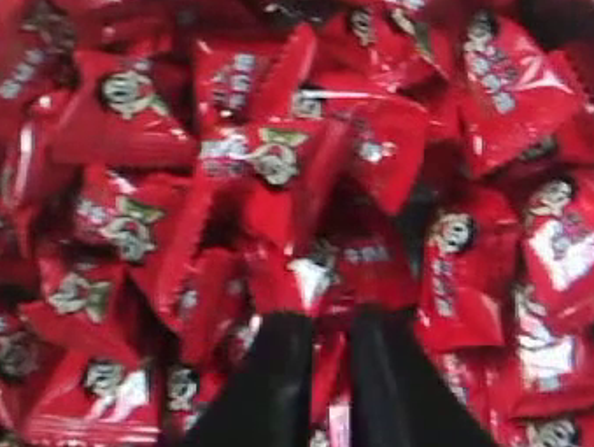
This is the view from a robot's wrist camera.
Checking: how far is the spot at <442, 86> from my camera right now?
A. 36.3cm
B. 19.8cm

B.

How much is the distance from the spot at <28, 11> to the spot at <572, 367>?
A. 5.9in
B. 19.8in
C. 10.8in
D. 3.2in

A.

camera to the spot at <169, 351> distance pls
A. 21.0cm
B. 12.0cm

A.

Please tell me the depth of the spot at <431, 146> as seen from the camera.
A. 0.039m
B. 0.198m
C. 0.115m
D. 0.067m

B.

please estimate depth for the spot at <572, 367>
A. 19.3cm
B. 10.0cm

A.

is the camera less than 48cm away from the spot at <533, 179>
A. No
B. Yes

B.

